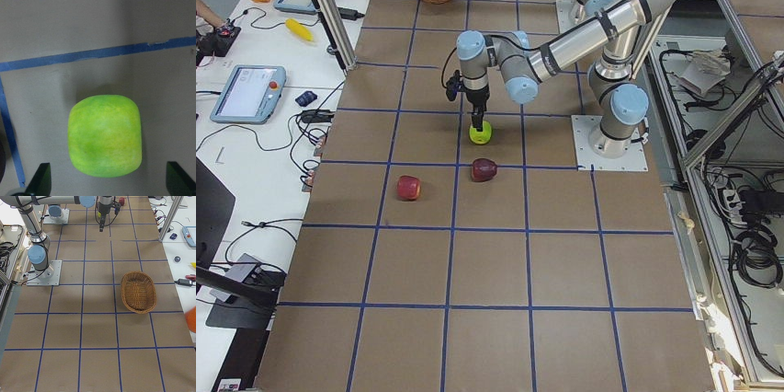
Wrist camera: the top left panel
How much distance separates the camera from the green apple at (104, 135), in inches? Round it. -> The distance between the lens and the green apple at (104, 135) is 6 inches.
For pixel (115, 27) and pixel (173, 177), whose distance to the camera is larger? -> Between pixel (173, 177) and pixel (115, 27), the one that lies farther from the camera is pixel (115, 27).
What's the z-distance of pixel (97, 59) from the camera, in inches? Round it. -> Seen from the camera, pixel (97, 59) lies at a depth of 8 inches.
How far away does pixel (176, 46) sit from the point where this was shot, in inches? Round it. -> Looking through the camera, pixel (176, 46) is about 8 inches away.
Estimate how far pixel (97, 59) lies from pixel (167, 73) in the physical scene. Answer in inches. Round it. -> A string stretched from pixel (167, 73) to pixel (97, 59) would measure 3 inches.
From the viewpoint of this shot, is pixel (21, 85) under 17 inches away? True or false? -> true
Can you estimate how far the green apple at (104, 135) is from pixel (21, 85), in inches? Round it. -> The vector from pixel (21, 85) to the green apple at (104, 135) has a length of 5 inches.
